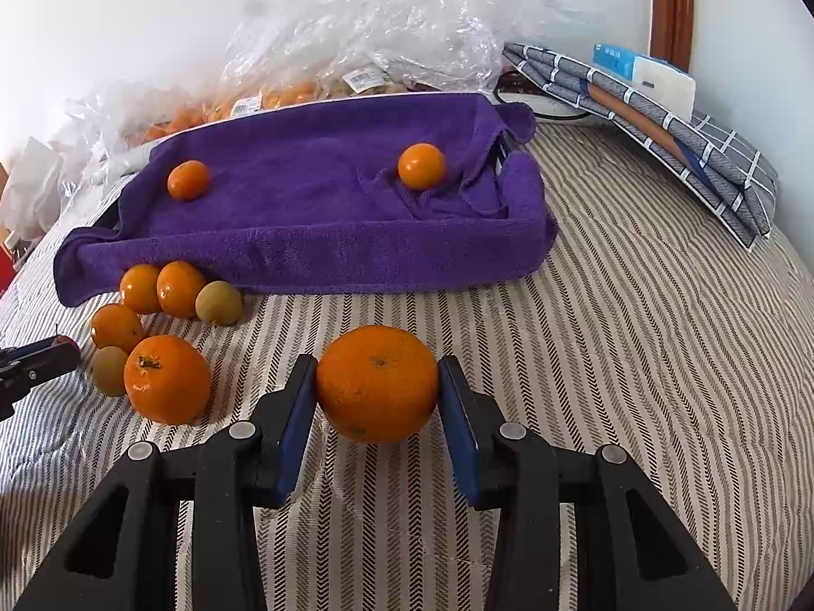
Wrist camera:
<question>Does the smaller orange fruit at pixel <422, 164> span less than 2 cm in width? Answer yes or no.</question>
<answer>no</answer>
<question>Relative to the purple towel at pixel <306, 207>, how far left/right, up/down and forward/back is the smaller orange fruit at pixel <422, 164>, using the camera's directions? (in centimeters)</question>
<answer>right 7.8 cm, up 2.3 cm, back 2.2 cm</answer>
